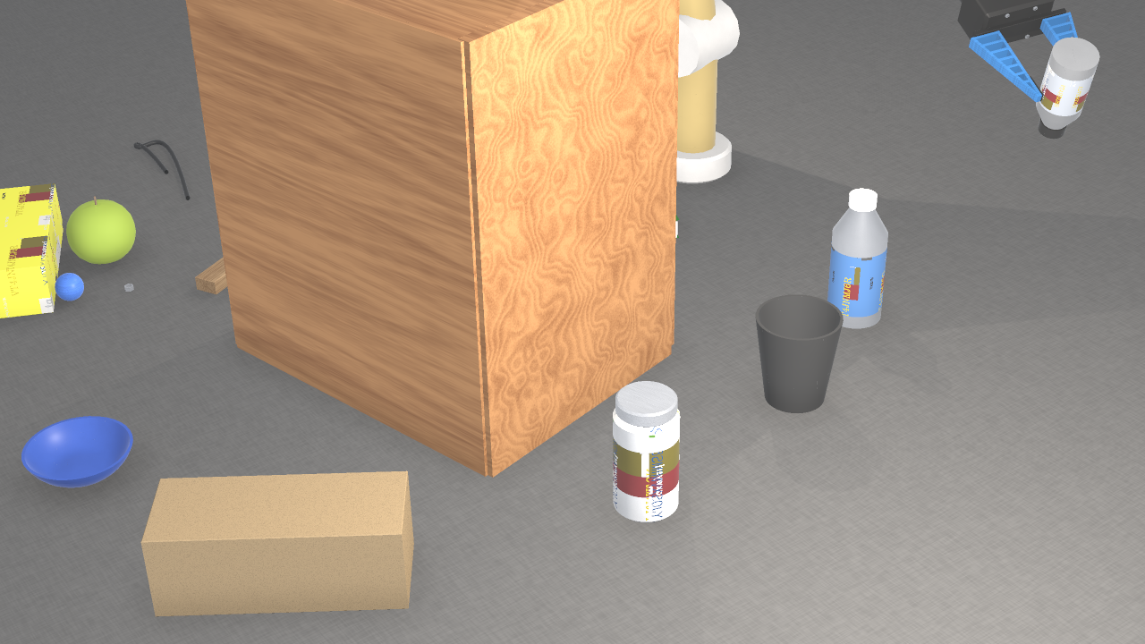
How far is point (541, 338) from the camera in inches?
64.63

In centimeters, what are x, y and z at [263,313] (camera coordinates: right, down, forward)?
(-32.9, -0.9, 180.2)

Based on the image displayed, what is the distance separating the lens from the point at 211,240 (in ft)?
6.813

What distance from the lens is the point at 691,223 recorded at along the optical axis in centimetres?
209.1

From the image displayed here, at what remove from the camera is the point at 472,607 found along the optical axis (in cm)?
149.5

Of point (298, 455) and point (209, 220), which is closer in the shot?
point (298, 455)

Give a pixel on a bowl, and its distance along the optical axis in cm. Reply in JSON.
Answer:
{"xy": [78, 451], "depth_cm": 169.9}

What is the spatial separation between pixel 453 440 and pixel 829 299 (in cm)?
47.9

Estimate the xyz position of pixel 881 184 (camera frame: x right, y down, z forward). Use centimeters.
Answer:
(39.6, -17.6, 216.9)

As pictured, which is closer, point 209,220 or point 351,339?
point 351,339

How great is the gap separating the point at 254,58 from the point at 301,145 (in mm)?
93

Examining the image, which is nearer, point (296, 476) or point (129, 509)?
point (296, 476)

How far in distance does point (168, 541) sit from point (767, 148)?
43.34 inches

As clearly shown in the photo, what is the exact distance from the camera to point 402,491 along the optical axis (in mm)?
1501

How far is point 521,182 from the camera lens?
60.41 inches

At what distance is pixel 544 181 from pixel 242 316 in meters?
0.445

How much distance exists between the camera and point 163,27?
2.672 metres

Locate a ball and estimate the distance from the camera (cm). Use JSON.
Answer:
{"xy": [69, 286], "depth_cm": 193.8}

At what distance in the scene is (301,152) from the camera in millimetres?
1634
